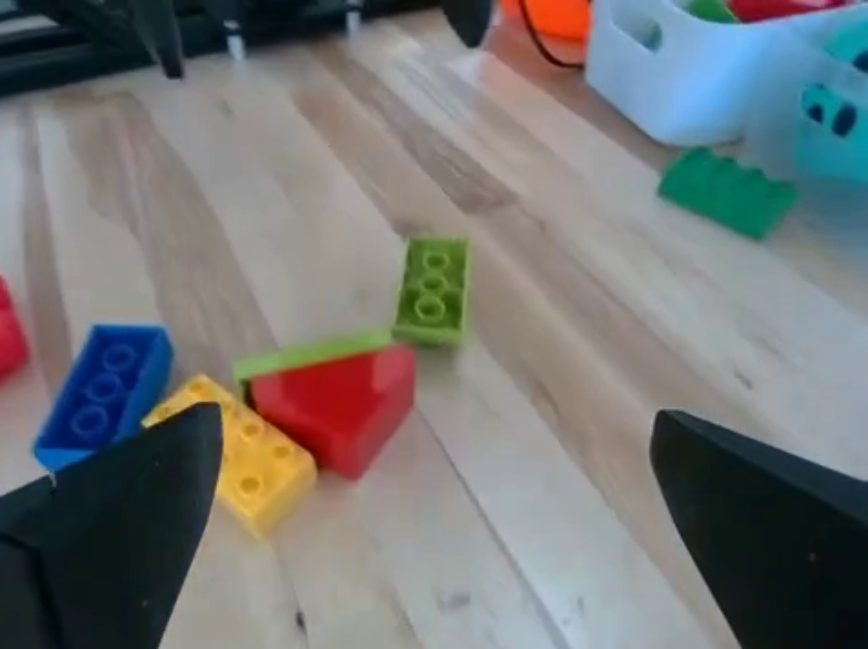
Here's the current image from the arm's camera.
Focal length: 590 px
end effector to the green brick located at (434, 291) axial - 17 cm.
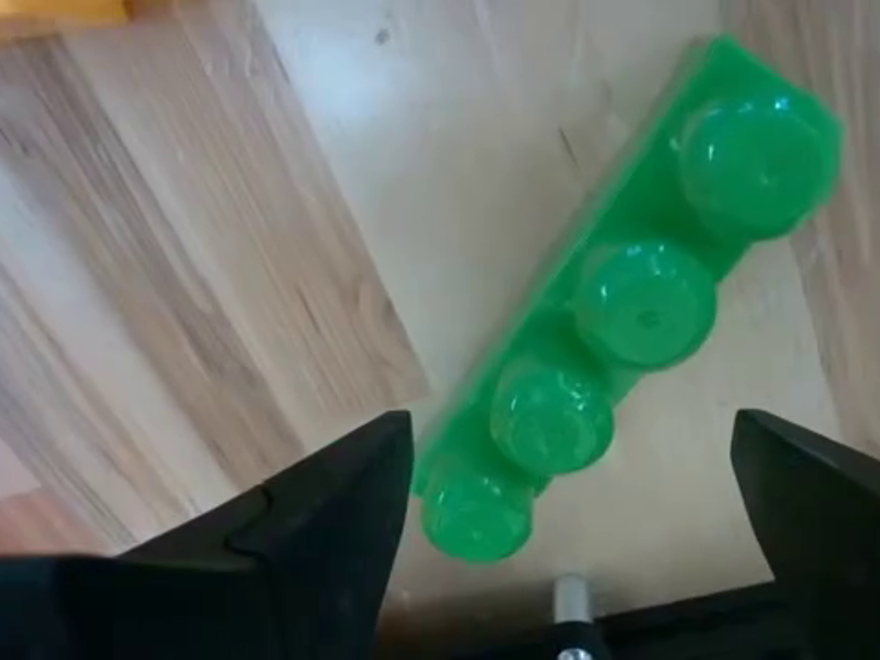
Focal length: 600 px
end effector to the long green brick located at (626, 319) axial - 1 cm.
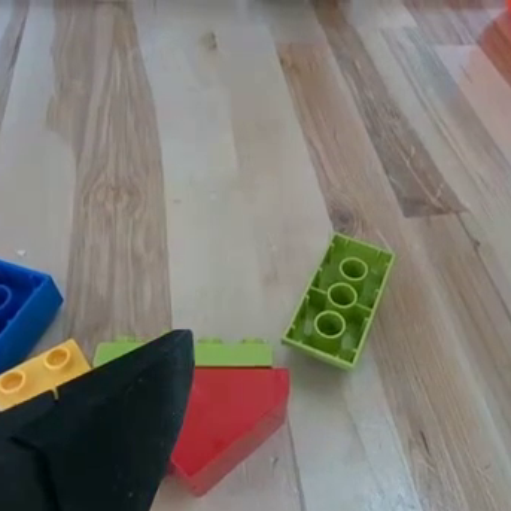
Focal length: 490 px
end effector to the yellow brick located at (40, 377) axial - 6 cm.
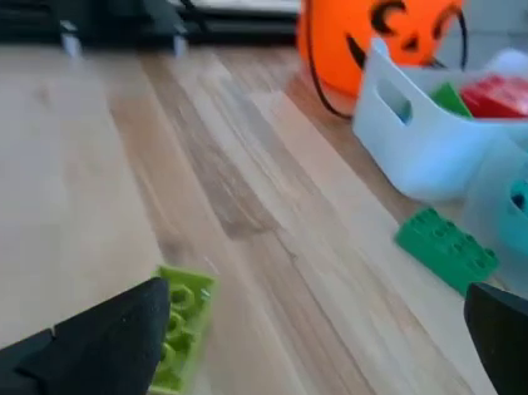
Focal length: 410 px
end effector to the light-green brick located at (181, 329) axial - 7 cm.
